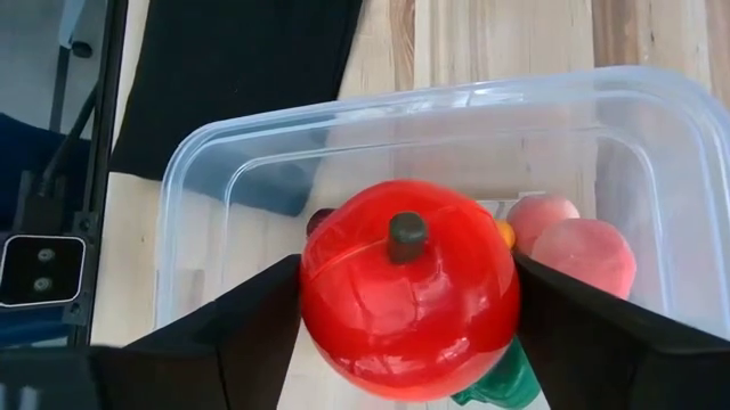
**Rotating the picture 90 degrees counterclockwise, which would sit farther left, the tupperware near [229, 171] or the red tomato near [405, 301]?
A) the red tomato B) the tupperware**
B

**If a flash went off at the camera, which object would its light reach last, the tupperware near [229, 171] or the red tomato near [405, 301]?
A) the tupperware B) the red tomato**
A

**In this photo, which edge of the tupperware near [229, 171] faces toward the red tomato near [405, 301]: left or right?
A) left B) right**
B

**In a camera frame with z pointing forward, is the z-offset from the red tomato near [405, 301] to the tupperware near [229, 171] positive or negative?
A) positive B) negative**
A

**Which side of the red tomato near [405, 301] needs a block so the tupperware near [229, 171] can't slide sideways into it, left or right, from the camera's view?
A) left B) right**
A

